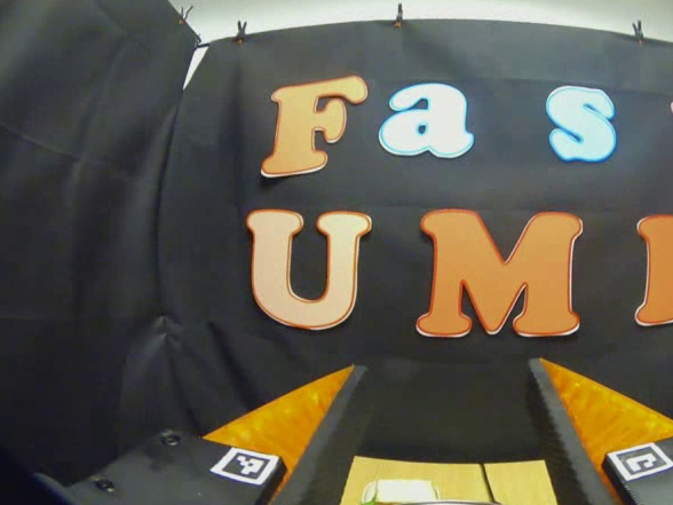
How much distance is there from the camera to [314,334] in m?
0.853

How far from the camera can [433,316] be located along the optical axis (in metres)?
0.761

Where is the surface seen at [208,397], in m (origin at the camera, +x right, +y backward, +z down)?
(-0.369, -0.884, 0.447)

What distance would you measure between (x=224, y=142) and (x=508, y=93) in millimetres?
786

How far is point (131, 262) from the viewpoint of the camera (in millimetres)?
823

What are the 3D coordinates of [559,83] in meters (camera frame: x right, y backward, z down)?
(0.543, -0.700, -0.483)

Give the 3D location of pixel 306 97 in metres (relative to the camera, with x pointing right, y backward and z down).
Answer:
(-0.102, -0.910, -0.463)

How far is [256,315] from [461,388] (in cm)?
52.3

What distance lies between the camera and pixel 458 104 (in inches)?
30.56

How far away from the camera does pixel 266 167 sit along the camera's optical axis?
0.916 meters

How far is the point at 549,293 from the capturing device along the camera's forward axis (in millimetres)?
678

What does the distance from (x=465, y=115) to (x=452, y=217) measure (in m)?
0.288

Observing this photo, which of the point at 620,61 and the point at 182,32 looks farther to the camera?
the point at 182,32

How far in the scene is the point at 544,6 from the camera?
1.430 m

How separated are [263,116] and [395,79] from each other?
1.250ft

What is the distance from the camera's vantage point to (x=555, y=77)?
27.71 inches

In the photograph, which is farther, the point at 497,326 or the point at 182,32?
the point at 182,32

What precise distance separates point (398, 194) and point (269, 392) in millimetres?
656

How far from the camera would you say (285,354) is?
878mm

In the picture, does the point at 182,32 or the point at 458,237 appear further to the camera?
the point at 182,32

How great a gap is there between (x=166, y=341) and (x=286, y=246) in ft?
1.466
